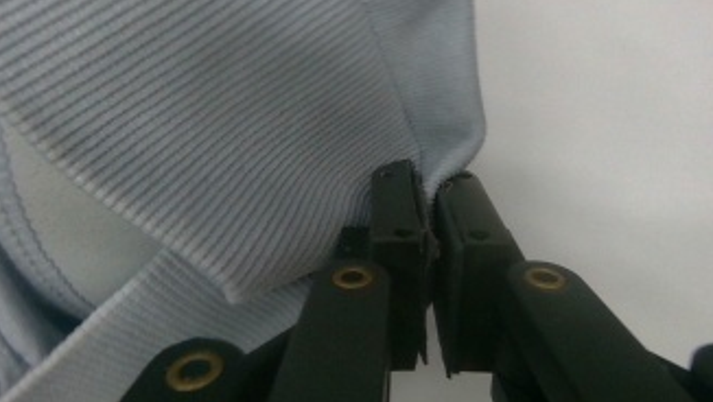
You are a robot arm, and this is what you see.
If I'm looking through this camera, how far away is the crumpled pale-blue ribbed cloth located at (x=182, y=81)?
0.080 m
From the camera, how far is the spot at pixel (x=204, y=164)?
0.085 m
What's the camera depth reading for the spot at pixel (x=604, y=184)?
0.168 m
